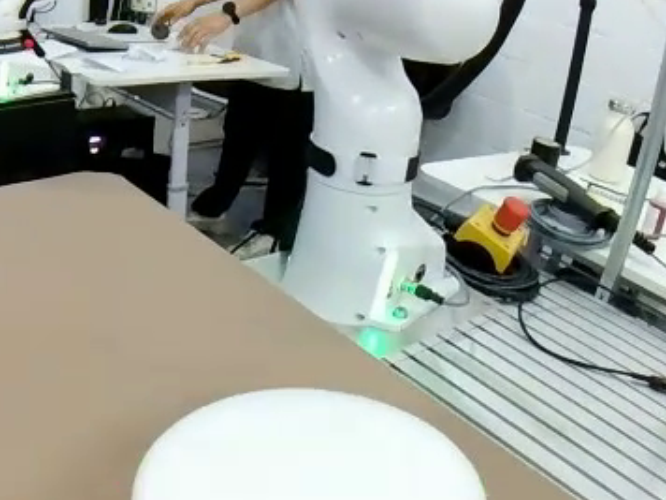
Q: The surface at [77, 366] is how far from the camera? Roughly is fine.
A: Approximately 39 centimetres.
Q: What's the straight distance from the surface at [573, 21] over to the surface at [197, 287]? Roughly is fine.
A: That's roughly 219 centimetres.
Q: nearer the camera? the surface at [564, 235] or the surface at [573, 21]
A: The surface at [564, 235].
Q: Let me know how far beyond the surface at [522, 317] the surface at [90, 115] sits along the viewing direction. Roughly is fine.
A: About 167 centimetres further away.
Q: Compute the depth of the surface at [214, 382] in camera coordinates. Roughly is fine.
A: About 39 centimetres.
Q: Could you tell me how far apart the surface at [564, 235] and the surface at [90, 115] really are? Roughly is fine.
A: It comes to 206 centimetres.
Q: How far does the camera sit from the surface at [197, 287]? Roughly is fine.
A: I'd estimate 50 centimetres.
